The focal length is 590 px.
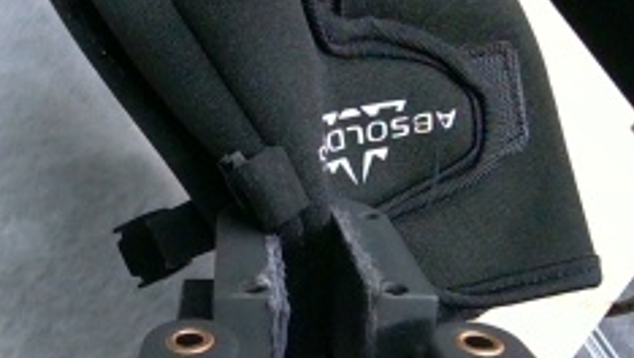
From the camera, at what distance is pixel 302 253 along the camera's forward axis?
0.310 feet

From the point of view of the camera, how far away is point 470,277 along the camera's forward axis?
14.1 centimetres

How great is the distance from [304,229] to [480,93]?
70 millimetres

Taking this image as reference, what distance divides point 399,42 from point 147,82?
0.061 m

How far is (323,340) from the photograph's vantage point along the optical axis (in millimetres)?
96

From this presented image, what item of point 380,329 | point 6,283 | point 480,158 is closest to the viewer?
point 380,329

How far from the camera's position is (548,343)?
1.279 feet

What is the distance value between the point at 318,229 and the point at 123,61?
0.133 feet

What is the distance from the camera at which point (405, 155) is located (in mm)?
127

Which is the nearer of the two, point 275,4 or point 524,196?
point 275,4

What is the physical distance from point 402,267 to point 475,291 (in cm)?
6.9

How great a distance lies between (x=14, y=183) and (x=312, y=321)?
183mm

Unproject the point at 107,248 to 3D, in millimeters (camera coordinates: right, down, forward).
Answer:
(-89, 29, 238)

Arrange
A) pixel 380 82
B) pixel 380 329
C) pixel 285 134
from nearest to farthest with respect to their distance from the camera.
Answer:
pixel 380 329 < pixel 285 134 < pixel 380 82

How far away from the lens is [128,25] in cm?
8.4

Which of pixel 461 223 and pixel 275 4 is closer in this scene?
pixel 275 4

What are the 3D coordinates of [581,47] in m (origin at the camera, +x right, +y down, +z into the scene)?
(0.275, -0.137, 0.662)

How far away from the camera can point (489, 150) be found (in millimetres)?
145

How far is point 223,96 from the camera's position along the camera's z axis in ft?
0.293

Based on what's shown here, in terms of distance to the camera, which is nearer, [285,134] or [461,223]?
[285,134]

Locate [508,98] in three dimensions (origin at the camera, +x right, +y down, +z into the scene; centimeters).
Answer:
(4.6, -1.9, 15.0)

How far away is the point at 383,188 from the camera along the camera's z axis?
123mm

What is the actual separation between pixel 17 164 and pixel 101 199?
38 millimetres
